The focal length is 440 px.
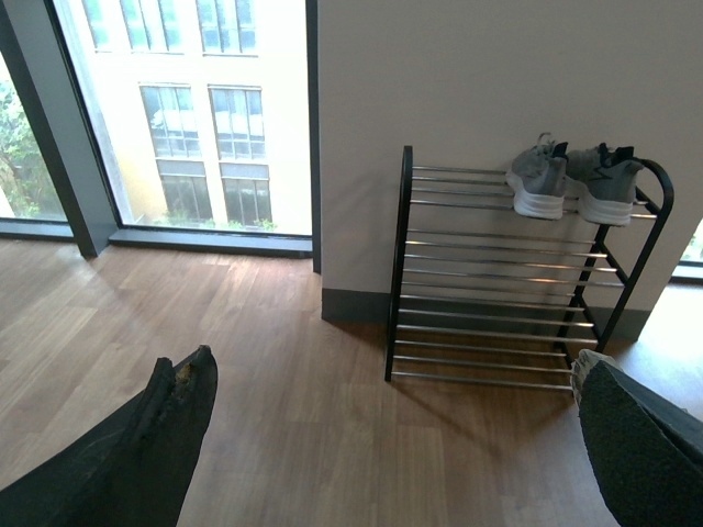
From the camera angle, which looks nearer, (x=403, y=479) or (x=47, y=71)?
(x=403, y=479)

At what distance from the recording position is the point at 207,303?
132.1 cm

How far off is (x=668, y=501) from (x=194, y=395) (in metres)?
0.085

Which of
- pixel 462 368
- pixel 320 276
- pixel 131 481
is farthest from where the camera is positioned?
pixel 320 276

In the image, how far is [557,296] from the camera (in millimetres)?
1147

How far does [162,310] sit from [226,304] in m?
0.189

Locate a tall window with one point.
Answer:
(188, 110)

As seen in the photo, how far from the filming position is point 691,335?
120.5 cm

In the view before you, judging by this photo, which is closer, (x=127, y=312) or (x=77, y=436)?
(x=77, y=436)

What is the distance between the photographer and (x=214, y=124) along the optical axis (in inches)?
59.19

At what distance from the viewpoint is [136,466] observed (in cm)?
6.9

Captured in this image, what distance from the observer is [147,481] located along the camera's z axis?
7.3 centimetres

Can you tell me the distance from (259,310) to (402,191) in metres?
0.662

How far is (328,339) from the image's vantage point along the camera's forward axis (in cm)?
118.1

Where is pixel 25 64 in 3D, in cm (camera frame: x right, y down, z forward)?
(-95.0, -60.1, 127.1)

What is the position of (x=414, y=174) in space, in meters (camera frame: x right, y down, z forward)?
(0.139, -0.209, 0.958)

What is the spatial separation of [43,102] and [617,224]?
5.209ft

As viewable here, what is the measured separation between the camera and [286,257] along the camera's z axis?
155.5cm
